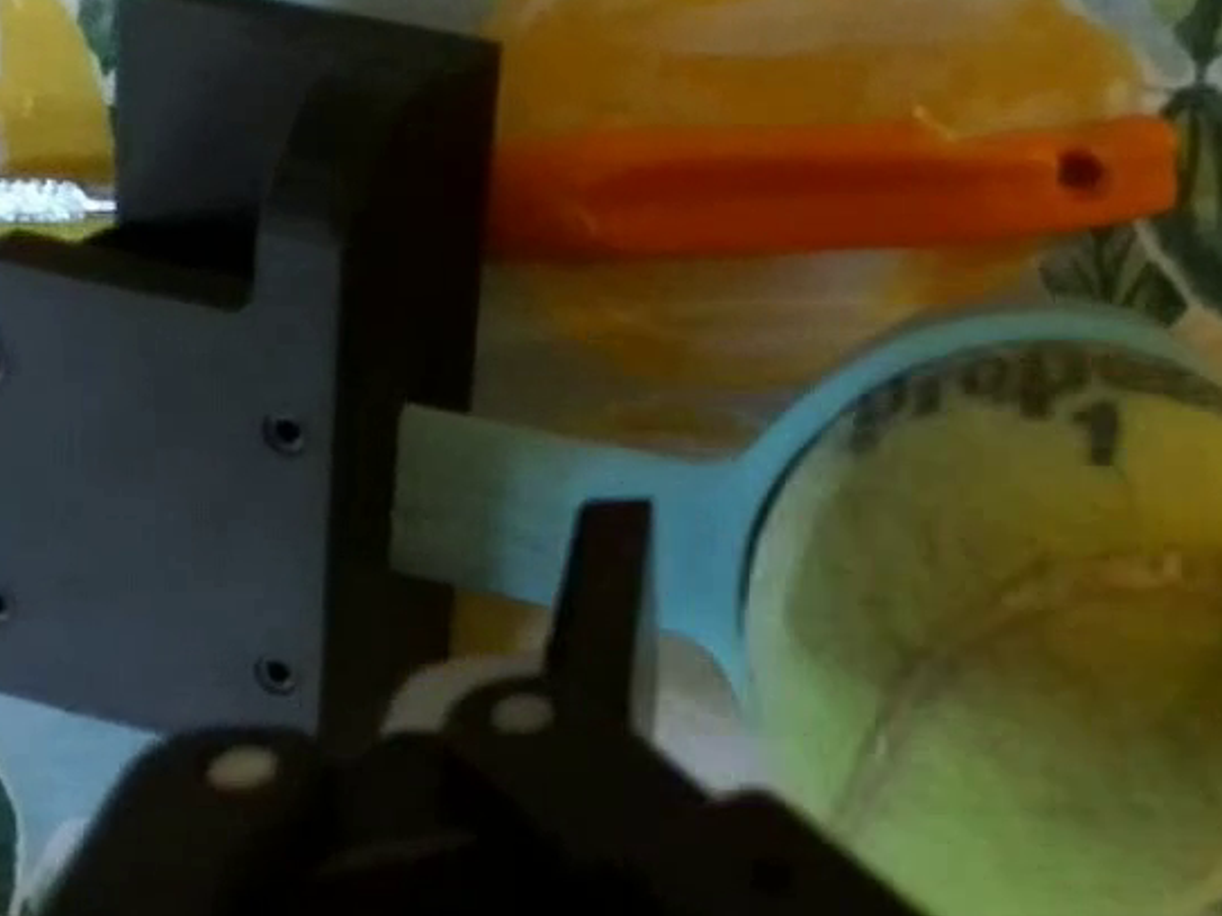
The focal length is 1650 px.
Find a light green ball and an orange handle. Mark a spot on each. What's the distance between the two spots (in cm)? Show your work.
Light green ball: at (1047, 597), depth ≈ 15.8 cm
Orange handle: at (626, 192), depth ≈ 20.4 cm
Offset across the image ≈ 6.2 cm
Depth offset = 20.4 − 15.8 = 4.6 cm
Straight-line distance = √(offset across the image² + depth offset²) = √(6.2² + 4.6²) = 7.7 cm
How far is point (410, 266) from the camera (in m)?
0.182
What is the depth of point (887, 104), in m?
0.209
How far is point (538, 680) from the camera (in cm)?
12.3
